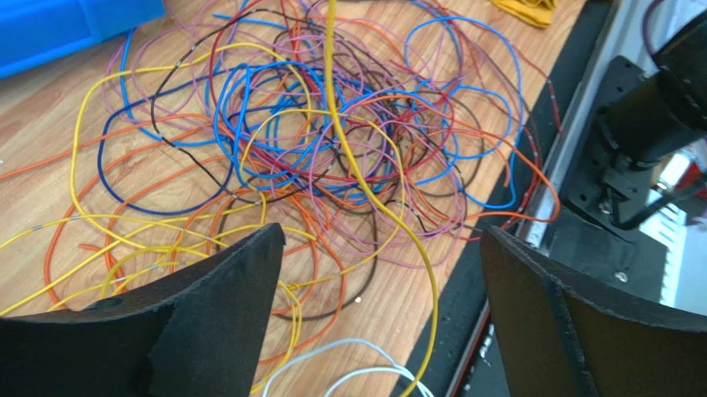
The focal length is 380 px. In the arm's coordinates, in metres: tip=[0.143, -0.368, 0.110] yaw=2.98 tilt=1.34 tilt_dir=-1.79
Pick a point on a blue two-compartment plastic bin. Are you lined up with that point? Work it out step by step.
Blue two-compartment plastic bin: pixel (63, 13)
Going straight down, the gripper lands at: (340, 286)
Error right in the image ≈ -0.164 m
Error up in the image ≈ 0.119 m
Image right, in the arm's axes = (cos(yaw), sin(yaw)) = (cos(2.98), sin(2.98)) = (-0.987, 0.161)
Image up, in the arm's axes = (-sin(yaw), cos(yaw)) = (-0.161, -0.987)
Move = error right × image right + error up × image up = -0.164 × (-0.987, 0.161) + 0.119 × (-0.161, -0.987) = (0.143, -0.144) m
Goal = tip + move = (0.143, -0.368) + (0.143, -0.144) = (0.286, -0.512) m
Distance to move = √(0.143² + (-0.144)²) = 0.203 m
Lined up (within 0.02 m)? 0.203 ≥ 0.02, so no
